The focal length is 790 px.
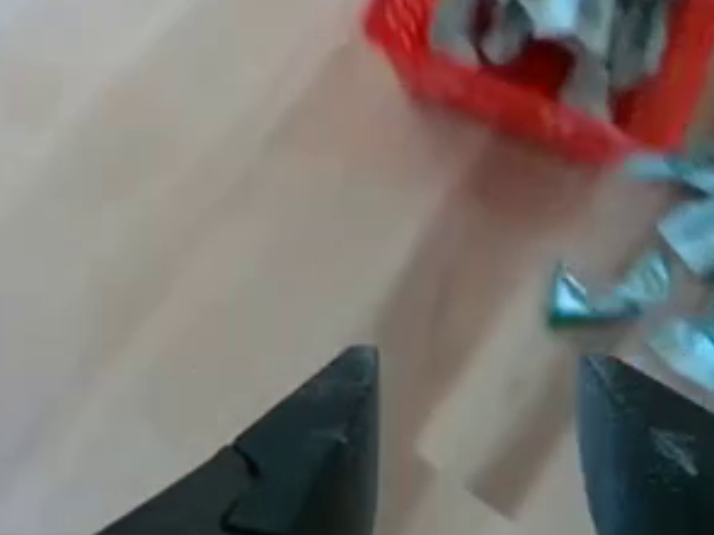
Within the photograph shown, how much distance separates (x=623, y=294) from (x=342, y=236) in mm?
108

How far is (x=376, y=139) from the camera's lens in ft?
1.02

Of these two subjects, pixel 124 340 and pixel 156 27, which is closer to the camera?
pixel 124 340

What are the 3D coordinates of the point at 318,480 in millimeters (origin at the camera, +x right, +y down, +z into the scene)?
(-3, 19, 71)

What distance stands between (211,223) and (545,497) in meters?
0.16

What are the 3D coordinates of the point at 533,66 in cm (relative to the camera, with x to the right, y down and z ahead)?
(7.1, -8.0, 30.7)

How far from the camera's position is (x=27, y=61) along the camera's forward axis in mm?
320

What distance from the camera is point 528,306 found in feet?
0.97

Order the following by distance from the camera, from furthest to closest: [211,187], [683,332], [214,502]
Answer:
[211,187] → [683,332] → [214,502]

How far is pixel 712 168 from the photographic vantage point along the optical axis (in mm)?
296

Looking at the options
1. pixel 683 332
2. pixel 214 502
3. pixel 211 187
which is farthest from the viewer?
pixel 211 187

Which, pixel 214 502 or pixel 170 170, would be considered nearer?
pixel 214 502

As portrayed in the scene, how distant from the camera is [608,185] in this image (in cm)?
30.7

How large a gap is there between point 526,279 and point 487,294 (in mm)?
16

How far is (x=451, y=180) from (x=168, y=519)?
0.838ft

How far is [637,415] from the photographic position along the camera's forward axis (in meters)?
0.09

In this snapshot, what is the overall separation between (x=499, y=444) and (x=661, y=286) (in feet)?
0.27

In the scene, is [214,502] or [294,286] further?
[294,286]

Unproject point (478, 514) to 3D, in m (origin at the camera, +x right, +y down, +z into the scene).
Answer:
(0.044, 0.089, 0.281)

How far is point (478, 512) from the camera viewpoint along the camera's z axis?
0.28 m

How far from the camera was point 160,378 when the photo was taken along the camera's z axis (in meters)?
0.29

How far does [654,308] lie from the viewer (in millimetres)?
295

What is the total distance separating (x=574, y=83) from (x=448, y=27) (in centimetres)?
5.4
